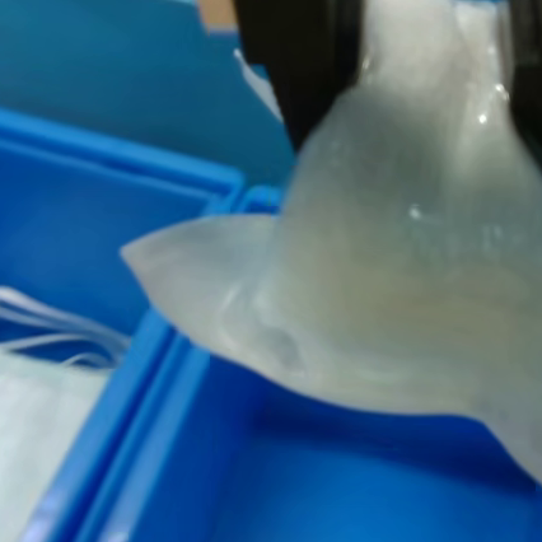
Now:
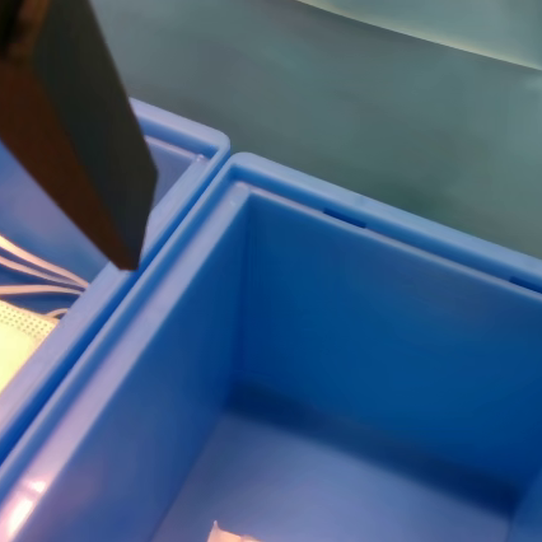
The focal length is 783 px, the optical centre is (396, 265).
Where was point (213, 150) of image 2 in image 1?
[227, 187]
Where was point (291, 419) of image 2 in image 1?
[317, 433]
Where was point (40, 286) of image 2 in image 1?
[53, 336]
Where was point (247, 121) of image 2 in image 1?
[226, 146]
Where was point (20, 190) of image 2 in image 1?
[27, 244]
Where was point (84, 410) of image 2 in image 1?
[155, 456]
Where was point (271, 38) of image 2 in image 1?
[244, 63]
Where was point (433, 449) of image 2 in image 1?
[457, 445]
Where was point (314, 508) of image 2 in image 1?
[353, 516]
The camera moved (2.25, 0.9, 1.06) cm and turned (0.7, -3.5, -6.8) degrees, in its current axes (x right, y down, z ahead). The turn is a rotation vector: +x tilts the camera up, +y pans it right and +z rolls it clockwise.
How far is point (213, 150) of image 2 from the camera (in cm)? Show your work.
Same point in image 1: (227, 187)
Lens distortion: small
With the camera's turn undone = (227, 187) rotated by (-0.7, 3.5, 6.8) degrees = (286, 181)
Shift in x = 286 - 213 = 73 px
Pixels from centre = 286 - 396 = -110 px
Depth = (focal length * move right - pixels from centre * move ahead) / shift = (783 * 2.25 - (-110) * 1.06) / 73 = (1761.75 - (-116.6)) / 73 = 1878.35 / 73 = 25.7 cm
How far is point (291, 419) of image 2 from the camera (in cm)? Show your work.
Same point in image 1: (317, 433)
Lens distortion: small
With the camera's turn undone = (317, 433) rotated by (-0.7, 3.5, 6.8) degrees = (345, 434)
Shift in x = 345 - 291 = 54 px
Pixels from centre = 345 - 396 = -51 px
Depth = (focal length * move right - pixels from centre * move ahead) / shift = (783 * 2.25 - (-51) * 1.06) / 54 = (1761.75 - (-54.06)) / 54 = 1815.81 / 54 = 33.6 cm
